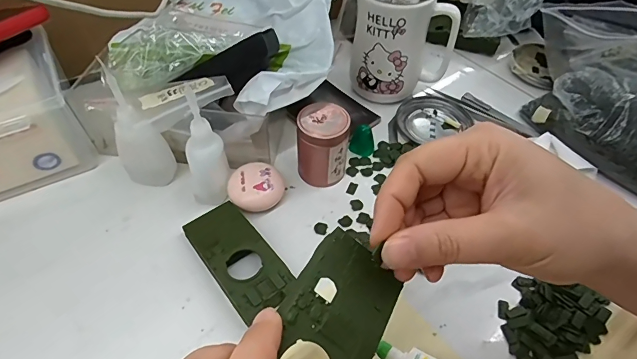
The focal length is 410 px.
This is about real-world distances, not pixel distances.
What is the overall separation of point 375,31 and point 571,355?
307mm

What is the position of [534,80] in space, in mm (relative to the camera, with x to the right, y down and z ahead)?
(250, -114, 471)

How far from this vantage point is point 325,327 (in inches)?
7.08

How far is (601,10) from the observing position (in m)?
0.393

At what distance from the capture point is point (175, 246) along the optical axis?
330 millimetres

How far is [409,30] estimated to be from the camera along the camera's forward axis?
385 millimetres

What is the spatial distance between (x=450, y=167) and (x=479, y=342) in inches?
6.57

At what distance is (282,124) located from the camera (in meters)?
0.431

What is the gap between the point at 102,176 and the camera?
385 mm

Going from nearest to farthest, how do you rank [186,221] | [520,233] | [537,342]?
[520,233], [537,342], [186,221]

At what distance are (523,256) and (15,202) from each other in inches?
15.93

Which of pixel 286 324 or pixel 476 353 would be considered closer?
pixel 286 324

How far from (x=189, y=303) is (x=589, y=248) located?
0.257 metres

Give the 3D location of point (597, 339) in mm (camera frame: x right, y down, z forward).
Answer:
(194, 111, 283)

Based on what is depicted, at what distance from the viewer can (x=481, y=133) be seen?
0.190m

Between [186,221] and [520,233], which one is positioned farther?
[186,221]

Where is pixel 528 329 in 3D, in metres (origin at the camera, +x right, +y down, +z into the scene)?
(0.149, 0.107, 0.290)

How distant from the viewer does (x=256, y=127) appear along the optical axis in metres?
0.345

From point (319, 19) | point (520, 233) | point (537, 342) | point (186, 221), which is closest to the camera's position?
point (520, 233)

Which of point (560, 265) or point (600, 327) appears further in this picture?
point (600, 327)

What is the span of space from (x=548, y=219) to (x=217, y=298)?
0.228 metres

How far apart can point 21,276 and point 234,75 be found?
23.3cm

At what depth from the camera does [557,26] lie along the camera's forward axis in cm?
43.0
